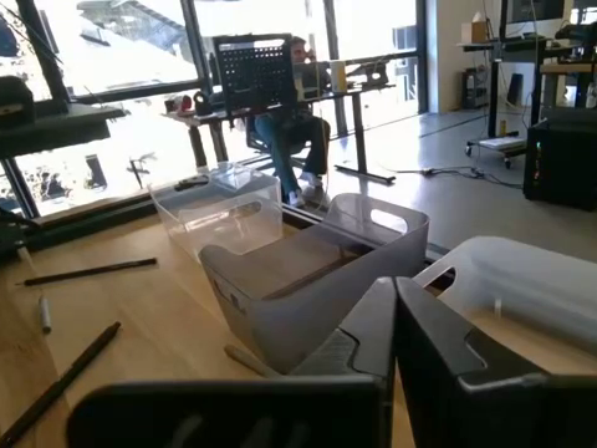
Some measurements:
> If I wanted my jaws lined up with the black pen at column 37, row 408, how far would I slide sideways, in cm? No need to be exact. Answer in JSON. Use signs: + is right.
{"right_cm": -26}
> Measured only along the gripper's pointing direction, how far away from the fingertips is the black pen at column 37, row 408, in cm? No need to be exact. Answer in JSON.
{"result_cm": 14}
